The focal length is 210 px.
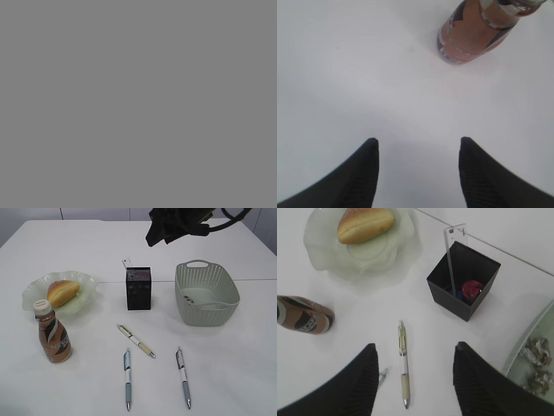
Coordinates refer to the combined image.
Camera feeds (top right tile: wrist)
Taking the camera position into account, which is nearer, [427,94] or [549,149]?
[427,94]

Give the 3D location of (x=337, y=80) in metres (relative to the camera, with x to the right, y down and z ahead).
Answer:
(-0.093, -0.020, 0.254)

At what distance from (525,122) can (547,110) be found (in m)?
0.04

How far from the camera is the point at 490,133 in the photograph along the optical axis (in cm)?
28.3

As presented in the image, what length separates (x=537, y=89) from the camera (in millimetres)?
295

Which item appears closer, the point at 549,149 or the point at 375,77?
the point at 375,77

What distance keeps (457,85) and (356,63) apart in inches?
5.11

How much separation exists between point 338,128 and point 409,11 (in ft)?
0.55

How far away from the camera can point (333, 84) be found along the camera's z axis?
25.3 centimetres

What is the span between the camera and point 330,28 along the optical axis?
25.5cm

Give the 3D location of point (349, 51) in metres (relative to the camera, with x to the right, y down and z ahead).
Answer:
(-0.079, -0.054, 0.257)

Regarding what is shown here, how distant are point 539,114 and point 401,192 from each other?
0.21m

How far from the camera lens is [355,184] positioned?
7.9cm

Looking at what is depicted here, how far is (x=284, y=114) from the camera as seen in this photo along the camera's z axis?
24.3 cm

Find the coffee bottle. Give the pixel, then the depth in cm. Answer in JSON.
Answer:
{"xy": [472, 32], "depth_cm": 19.1}

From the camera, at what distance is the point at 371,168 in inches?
4.00

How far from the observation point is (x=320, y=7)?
0.25 metres

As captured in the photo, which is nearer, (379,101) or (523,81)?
(379,101)
